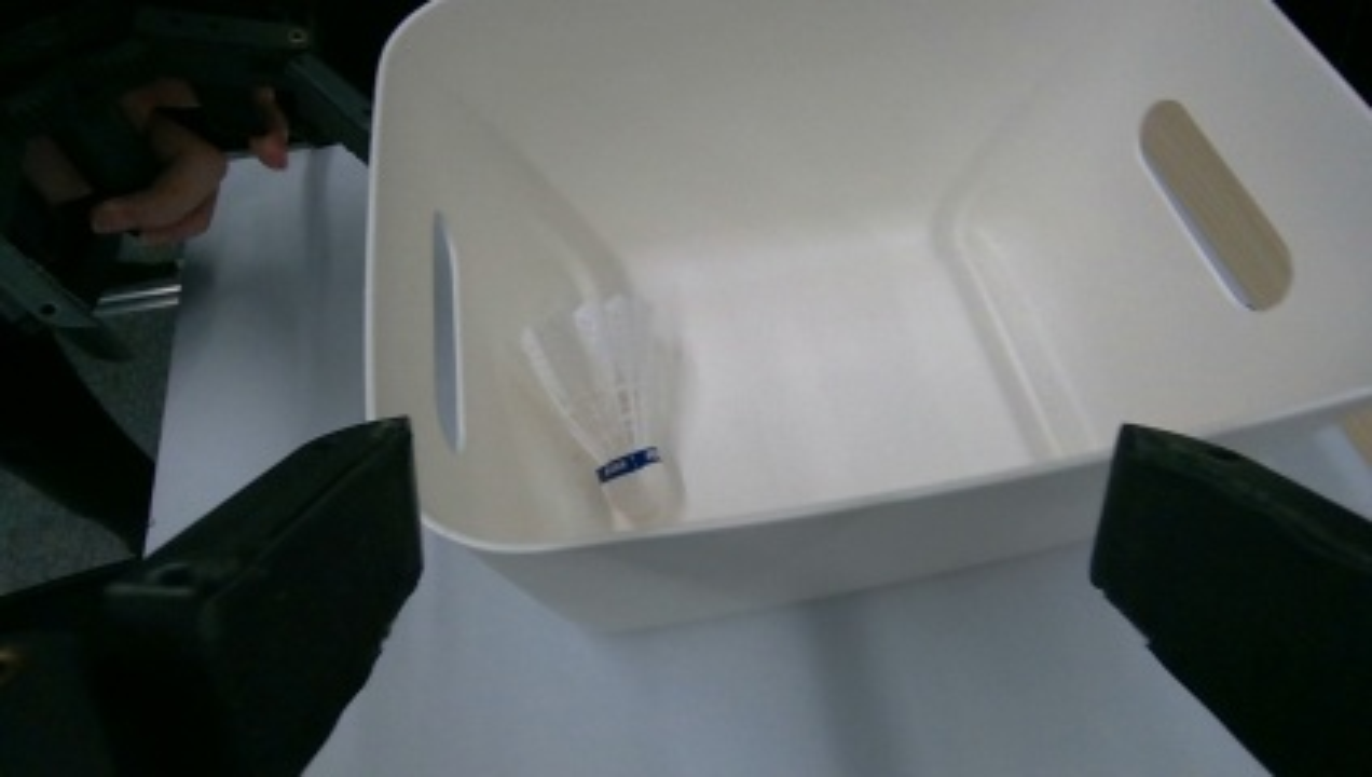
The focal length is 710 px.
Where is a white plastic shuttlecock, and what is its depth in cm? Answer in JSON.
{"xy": [587, 348], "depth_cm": 29.0}
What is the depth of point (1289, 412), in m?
0.146
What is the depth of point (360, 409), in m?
0.315
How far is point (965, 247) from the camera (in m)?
0.341
